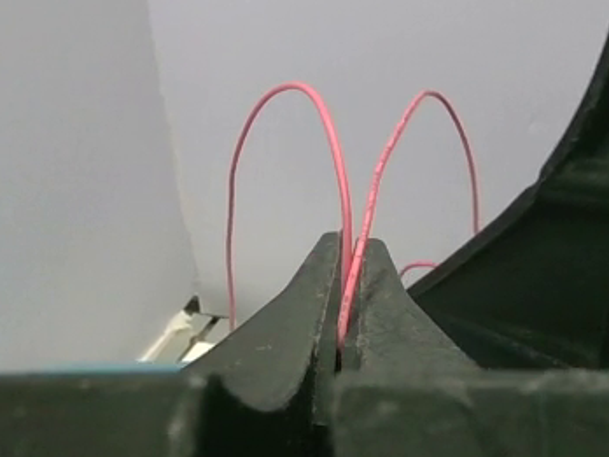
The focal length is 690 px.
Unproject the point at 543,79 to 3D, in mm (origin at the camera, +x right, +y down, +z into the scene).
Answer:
(172, -107, 473)

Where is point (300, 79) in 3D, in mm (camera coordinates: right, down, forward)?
(-3, -120, 549)

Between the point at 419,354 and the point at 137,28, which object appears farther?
the point at 137,28

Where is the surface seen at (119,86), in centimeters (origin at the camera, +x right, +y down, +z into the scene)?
(-14.4, -11.3, 55.1)

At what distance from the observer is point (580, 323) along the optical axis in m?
0.142

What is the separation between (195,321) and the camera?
67.9 centimetres

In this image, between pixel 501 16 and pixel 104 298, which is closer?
pixel 501 16

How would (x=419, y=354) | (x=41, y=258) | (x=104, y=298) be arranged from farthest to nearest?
1. (x=104, y=298)
2. (x=41, y=258)
3. (x=419, y=354)

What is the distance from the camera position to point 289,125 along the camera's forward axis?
0.574 meters

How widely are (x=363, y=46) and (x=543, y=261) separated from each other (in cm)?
39.6

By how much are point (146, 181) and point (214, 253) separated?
0.359 ft

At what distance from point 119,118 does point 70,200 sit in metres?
0.080

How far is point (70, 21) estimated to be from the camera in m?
0.491

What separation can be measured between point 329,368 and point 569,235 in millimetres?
81

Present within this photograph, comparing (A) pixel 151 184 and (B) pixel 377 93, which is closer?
(B) pixel 377 93

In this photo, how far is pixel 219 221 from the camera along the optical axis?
65.5 centimetres

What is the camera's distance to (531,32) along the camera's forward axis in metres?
0.460

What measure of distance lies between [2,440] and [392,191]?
0.541m

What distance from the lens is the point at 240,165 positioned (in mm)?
614

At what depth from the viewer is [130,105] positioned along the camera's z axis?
56.7 cm

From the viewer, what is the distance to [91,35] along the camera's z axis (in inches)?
20.20

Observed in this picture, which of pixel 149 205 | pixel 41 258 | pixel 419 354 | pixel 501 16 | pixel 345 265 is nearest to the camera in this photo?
pixel 419 354

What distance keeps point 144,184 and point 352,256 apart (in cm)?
49.6
